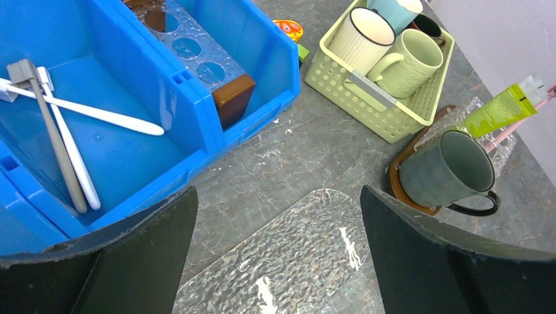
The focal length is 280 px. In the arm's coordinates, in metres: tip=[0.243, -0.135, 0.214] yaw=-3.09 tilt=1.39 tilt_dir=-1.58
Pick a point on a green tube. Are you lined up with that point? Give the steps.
Green tube: at (508, 108)
Where the gripper would land if it went straight down: (220, 255)
Error right in the image ≈ 0.333 m
Error up in the image ≈ 0.177 m
Image right, in the arm's axes = (cos(yaw), sin(yaw)) = (cos(-3.09), sin(-3.09)) = (-0.999, -0.052)
Image up, in the arm's axes = (-sin(yaw), cos(yaw)) = (0.052, -0.999)
Move = error right × image right + error up × image up = 0.333 × (-0.999, -0.052) + 0.177 × (0.052, -0.999) = (-0.323, -0.194) m
New position = tip + move = (0.243, -0.135) + (-0.323, -0.194) = (-0.080, -0.329) m
Distance to move = √((-0.323)² + (-0.194)²) = 0.377 m
Lined up (within 0.02 m)? 0.377 ≥ 0.02, so no
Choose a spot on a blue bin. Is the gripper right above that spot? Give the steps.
Blue bin: at (119, 73)
Where the gripper would land if it went straight down: (220, 255)
Error right in the image ≈ -0.151 m
Error up in the image ≈ 0.203 m
Image right, in the arm's axes = (cos(yaw), sin(yaw)) = (cos(-3.09), sin(-3.09)) = (-0.999, -0.052)
Image up, in the arm's axes = (-sin(yaw), cos(yaw)) = (0.052, -0.999)
Move = error right × image right + error up × image up = -0.151 × (-0.999, -0.052) + 0.203 × (0.052, -0.999) = (0.161, -0.195) m
New position = tip + move = (0.243, -0.135) + (0.161, -0.195) = (0.404, -0.330) m
Distance to move = √(0.161² + (-0.195)²) = 0.253 m
Lined up (within 0.02 m)? 0.253 ≥ 0.02, so no
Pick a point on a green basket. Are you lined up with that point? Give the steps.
Green basket: at (395, 119)
Where the gripper would land if it went straight down: (220, 255)
Error right in the image ≈ 0.240 m
Error up in the image ≈ 0.207 m
Image right, in the arm's axes = (cos(yaw), sin(yaw)) = (cos(-3.09), sin(-3.09)) = (-0.999, -0.052)
Image up, in the arm's axes = (-sin(yaw), cos(yaw)) = (0.052, -0.999)
Move = error right × image right + error up × image up = 0.240 × (-0.999, -0.052) + 0.207 × (0.052, -0.999) = (-0.229, -0.219) m
New position = tip + move = (0.243, -0.135) + (-0.229, -0.219) = (0.014, -0.354) m
Distance to move = √((-0.229)² + (-0.219)²) = 0.317 m
Lined up (within 0.02 m)? 0.317 ≥ 0.02, so no
